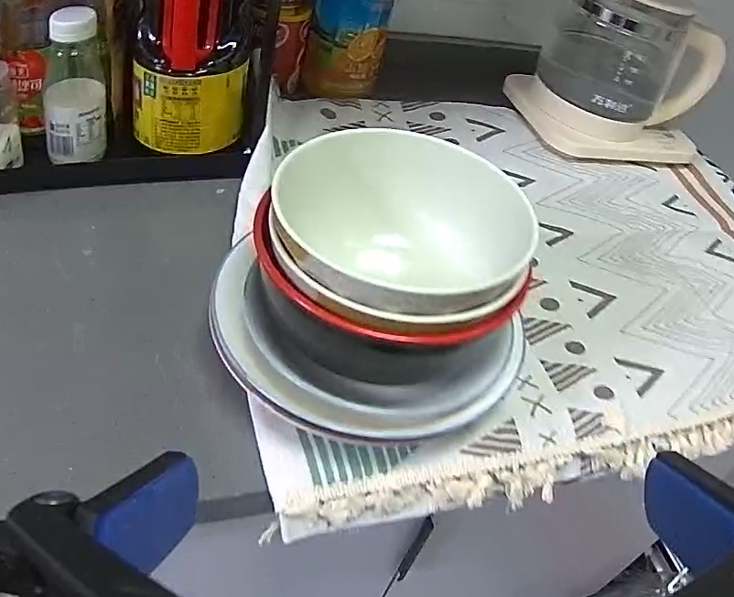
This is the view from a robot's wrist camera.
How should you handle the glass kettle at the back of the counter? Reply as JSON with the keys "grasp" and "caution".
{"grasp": "hold it by its handle and keep it upright", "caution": "the glass may be hot or break, so move slowly and avoid knocks"}

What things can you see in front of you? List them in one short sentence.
I see stacked bowls on plates, a patterned cloth, a glass kettle, and several bottles and jars on a counter.

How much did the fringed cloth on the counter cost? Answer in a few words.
Can't tell from a photo.

What is the distance between the camera and the surface at <497, 493>, in centimetres?
Along the camera's viewing axis, the surface at <497, 493> is 42.1cm out.

between the black rack at <99, 171> and the pale green bowl at <404, 221> which is further from camera
Comparing the pale green bowl at <404, 221> and the black rack at <99, 171>, the more distant object is the black rack.

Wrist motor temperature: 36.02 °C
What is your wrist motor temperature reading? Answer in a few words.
36.02 °C

